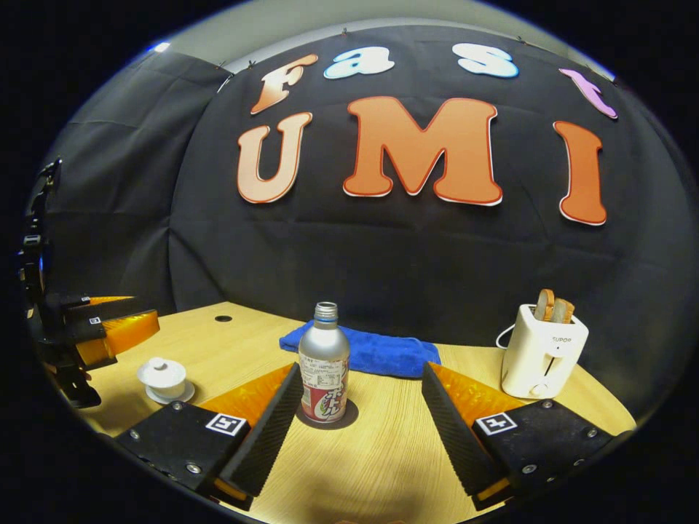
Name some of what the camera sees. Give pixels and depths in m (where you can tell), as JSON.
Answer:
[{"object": "white teacup", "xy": [163, 378]}, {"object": "white toaster", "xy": [542, 349], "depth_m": 0.214}, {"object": "wooden table", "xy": [373, 451]}, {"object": "folded blue towel", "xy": [365, 351], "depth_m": 0.408}, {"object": "silver water bottle", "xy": [323, 371]}]

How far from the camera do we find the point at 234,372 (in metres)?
0.316

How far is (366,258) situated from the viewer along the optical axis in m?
0.489

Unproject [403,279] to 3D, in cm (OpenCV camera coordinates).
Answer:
(11.1, 4.0, 46.7)

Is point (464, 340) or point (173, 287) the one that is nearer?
point (464, 340)

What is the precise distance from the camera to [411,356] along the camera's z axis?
369 millimetres

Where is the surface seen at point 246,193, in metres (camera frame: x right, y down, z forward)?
(-0.296, -0.221, 0.594)

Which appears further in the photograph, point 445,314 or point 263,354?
point 445,314

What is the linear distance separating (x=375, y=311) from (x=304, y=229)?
26.7cm

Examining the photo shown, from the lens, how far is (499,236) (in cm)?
37.3

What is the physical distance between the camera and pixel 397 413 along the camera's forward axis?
0.250 meters

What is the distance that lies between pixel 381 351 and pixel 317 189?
1.354 ft

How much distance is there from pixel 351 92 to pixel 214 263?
70.3 cm

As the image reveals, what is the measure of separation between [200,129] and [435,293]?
1091 mm

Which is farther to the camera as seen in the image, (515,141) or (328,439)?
(515,141)

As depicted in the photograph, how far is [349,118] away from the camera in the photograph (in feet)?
1.489

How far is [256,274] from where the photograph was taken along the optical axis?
61.1 cm

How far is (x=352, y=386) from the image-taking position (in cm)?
32.2
